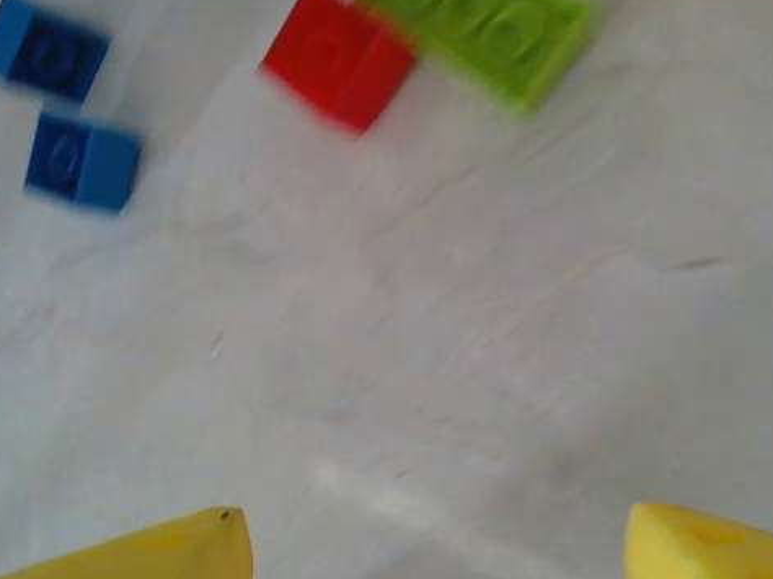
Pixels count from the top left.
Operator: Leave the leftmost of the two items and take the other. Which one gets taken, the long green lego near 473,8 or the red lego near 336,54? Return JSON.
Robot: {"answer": "the long green lego"}
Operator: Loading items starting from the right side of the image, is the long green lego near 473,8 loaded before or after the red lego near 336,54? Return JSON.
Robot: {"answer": "before"}
